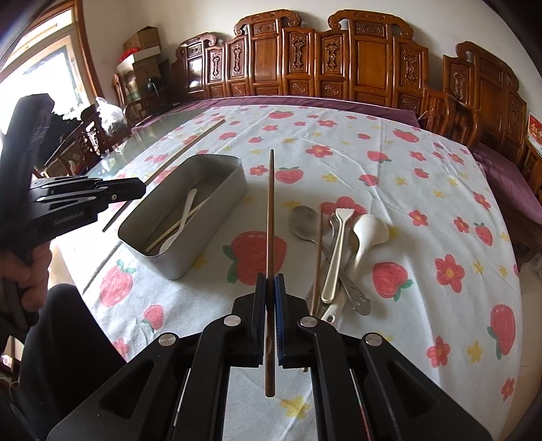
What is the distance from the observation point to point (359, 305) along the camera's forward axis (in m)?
0.193

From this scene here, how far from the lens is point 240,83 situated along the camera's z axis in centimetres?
128.1

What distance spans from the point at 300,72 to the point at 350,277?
1.354 metres

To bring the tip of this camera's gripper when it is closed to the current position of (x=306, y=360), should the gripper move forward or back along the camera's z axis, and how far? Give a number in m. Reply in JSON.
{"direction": "back", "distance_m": 0.062}

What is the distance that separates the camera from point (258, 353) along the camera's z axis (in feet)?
0.225

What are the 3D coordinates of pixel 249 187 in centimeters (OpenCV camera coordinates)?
(-3.4, -7.0, 35.2)

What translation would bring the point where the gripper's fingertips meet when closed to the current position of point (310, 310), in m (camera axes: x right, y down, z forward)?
(0.041, 0.049, 0.076)

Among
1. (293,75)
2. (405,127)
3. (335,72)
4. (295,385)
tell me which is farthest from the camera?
(293,75)

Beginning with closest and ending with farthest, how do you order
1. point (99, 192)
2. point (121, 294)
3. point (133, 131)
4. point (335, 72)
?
1. point (99, 192)
2. point (121, 294)
3. point (335, 72)
4. point (133, 131)

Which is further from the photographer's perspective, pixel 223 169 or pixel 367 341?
pixel 223 169

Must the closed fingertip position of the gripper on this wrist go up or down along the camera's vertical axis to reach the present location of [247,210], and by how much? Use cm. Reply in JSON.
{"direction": "up", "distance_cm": 6.4}

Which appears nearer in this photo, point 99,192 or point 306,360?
point 306,360

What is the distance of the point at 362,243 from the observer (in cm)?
23.0

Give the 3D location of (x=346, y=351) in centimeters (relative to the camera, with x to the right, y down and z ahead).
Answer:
(3.1, 4.9, 6.9)

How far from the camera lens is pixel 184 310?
219 mm

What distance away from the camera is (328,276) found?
0.217m

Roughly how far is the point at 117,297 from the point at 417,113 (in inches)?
57.59

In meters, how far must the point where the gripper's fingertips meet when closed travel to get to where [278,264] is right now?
0.118

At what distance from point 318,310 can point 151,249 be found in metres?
0.254

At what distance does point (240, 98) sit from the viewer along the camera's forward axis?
4.185ft

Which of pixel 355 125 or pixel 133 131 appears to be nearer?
pixel 355 125

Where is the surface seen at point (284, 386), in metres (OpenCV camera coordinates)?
(0.013, 0.148, 0.155)

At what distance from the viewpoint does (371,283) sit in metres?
0.213

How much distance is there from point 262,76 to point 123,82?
1389 mm

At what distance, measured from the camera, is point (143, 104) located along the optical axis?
138.0 centimetres

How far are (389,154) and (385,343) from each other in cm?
44.1

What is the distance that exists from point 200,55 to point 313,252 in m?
1.924
